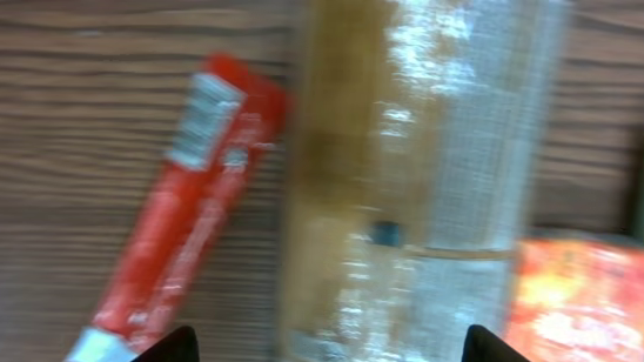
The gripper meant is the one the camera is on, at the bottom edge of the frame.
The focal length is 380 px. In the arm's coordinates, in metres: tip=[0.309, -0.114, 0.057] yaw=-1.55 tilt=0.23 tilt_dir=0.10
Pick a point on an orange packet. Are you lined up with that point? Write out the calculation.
Orange packet: pixel (588, 312)
Going straight down, the gripper lands at: (323, 292)
Offset right in the picture: about 0.093 m
Offset up in the picture: about -0.009 m
Picture right, in the arm's axes = (cos(yaw), sin(yaw)) = (cos(-1.55), sin(-1.55)) = (0.021, -1.000)
Picture up, in the arm's axes = (-sin(yaw), cos(yaw)) = (1.000, 0.021)
Move = offset right * picture right + offset up * picture up = 0.093 * (0.021, -1.000) + (-0.009) * (1.000, 0.021) = (-0.007, -0.093) m
New position = tip + move = (0.309, -0.114) + (-0.007, -0.093) = (0.302, -0.207) m
Length of the move = sqrt((-0.007)^2 + (-0.093)^2) = 0.093 m
Lined up (within 0.02 m)? 0.093 >= 0.02, so no
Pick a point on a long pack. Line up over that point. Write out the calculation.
Long pack: pixel (418, 212)
Going straight down, the gripper lands at: (323, 292)
Offset right in the picture: about 0.029 m
Offset up in the picture: about 0.028 m
Picture right, in the arm's axes = (cos(yaw), sin(yaw)) = (cos(-1.55), sin(-1.55)) = (0.021, -1.000)
Picture up, in the arm's axes = (-sin(yaw), cos(yaw)) = (1.000, 0.021)
Move = offset right * picture right + offset up * picture up = 0.029 * (0.021, -1.000) + 0.028 * (1.000, 0.021) = (0.029, -0.028) m
New position = tip + move = (0.309, -0.114) + (0.029, -0.028) = (0.338, -0.142) m
Length of the move = sqrt(0.029^2 + (-0.028)^2) = 0.040 m
Lined up before moving (within 0.02 m)? 0.040 >= 0.02, so no
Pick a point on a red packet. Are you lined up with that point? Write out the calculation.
Red packet: pixel (176, 223)
Going straight down, the gripper lands at: (323, 292)
Offset right in the picture: about -0.061 m
Offset up in the picture: about 0.015 m
Picture right, in the arm's axes = (cos(yaw), sin(yaw)) = (cos(-1.55), sin(-1.55)) = (0.021, -1.000)
Picture up, in the arm's axes = (-sin(yaw), cos(yaw)) = (1.000, 0.021)
Move = offset right * picture right + offset up * picture up = -0.061 * (0.021, -1.000) + 0.015 * (1.000, 0.021) = (0.014, 0.061) m
New position = tip + move = (0.309, -0.114) + (0.014, 0.061) = (0.323, -0.053) m
Length of the move = sqrt(0.014^2 + 0.061^2) = 0.063 m
Lined up (within 0.02 m)? 0.063 >= 0.02, so no
